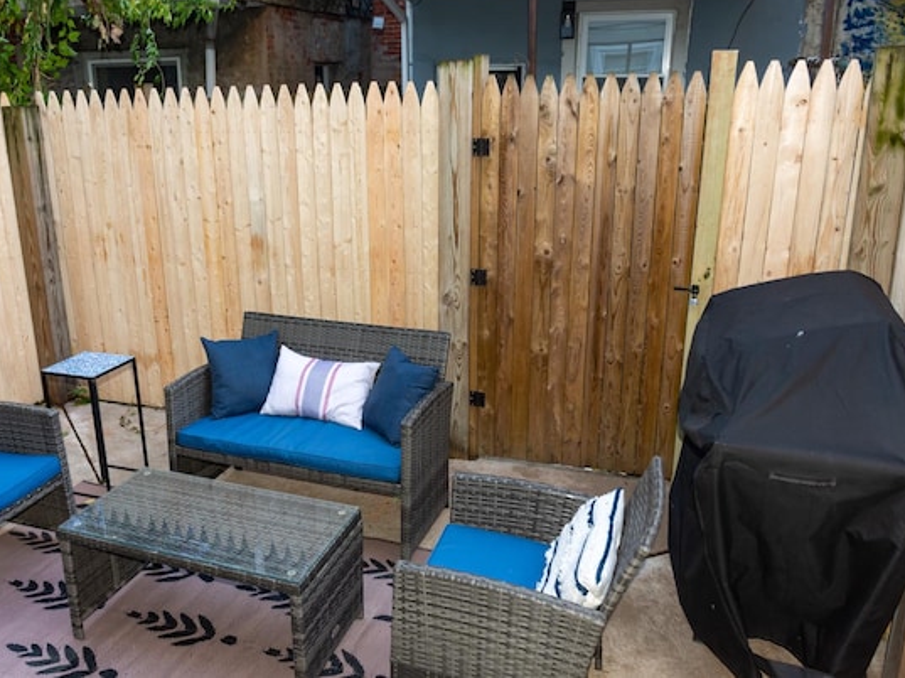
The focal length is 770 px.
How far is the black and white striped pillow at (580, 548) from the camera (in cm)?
250.8
